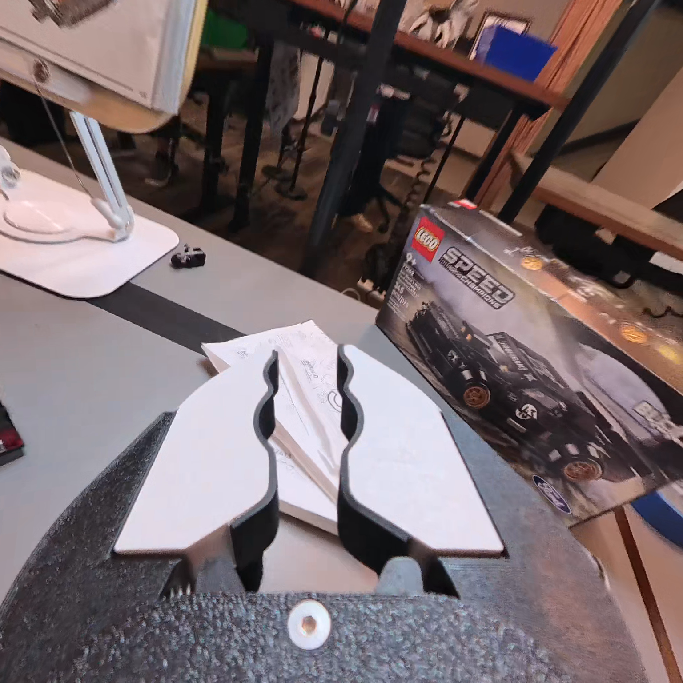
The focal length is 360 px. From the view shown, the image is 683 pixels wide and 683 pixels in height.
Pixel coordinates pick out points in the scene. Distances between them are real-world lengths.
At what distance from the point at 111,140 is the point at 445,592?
305.4 centimetres

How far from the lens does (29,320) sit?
0.863ft

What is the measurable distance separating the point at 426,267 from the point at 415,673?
1.085 ft

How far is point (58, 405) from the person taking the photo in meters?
0.221

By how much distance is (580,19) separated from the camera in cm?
183.8

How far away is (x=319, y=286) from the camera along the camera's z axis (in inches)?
18.06

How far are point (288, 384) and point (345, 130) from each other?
0.936 ft

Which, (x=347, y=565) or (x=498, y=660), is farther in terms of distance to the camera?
(x=347, y=565)

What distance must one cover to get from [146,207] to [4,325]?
0.841 ft

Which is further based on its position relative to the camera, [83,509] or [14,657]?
[83,509]

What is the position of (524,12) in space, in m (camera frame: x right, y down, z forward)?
(1.568, -2.859, 3.632)

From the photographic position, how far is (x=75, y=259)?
1.080ft

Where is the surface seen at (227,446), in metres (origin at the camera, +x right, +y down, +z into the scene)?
(-0.027, 0.025, 0.080)

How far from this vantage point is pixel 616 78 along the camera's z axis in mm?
4496

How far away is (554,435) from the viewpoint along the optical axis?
28.4 centimetres

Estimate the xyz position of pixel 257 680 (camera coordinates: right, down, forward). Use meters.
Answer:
(-0.011, 0.042, 0.040)

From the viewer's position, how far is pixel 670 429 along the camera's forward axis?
0.227 metres

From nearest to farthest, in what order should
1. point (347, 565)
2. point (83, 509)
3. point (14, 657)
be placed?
1. point (14, 657)
2. point (83, 509)
3. point (347, 565)

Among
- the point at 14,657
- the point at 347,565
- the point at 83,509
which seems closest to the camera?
the point at 14,657

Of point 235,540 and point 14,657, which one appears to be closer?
point 14,657

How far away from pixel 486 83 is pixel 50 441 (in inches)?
58.99

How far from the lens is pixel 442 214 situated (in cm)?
32.8

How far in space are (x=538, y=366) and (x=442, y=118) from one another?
2.529m
